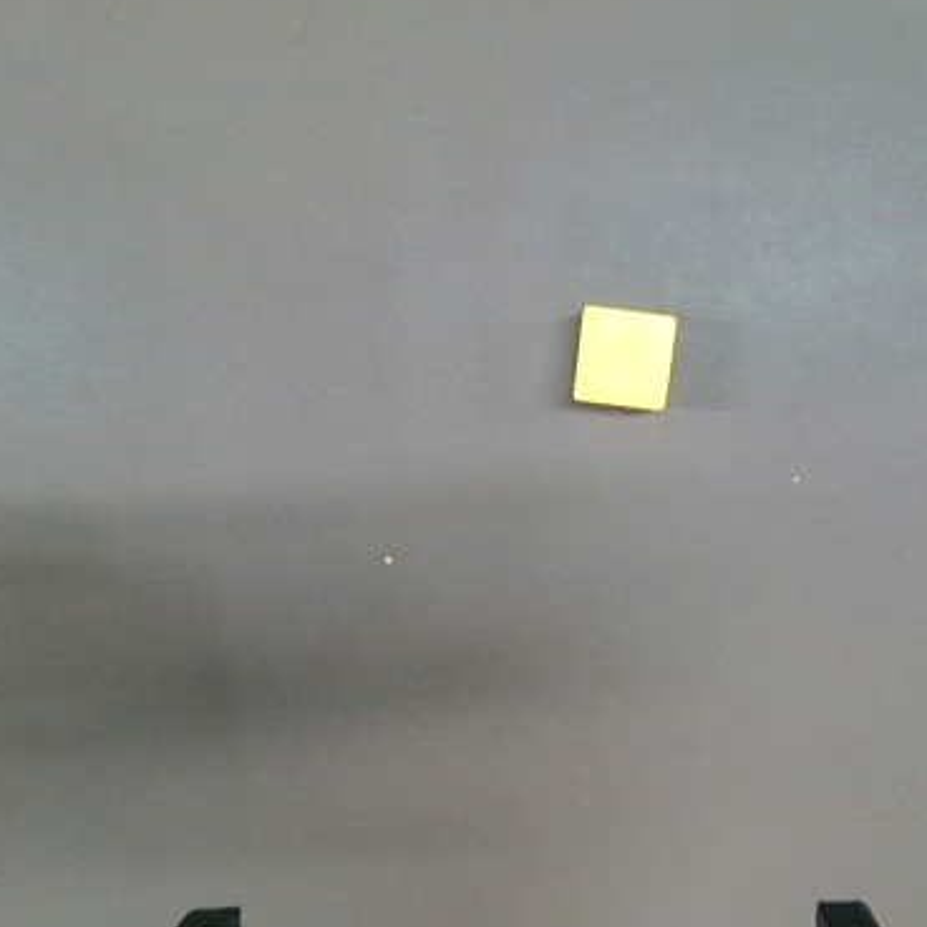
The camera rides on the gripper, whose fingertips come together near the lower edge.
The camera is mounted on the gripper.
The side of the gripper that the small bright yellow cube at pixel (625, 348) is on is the right.
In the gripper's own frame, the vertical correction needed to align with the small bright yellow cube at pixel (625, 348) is 13.4 centimetres up.
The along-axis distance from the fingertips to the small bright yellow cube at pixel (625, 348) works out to 37.3 centimetres.
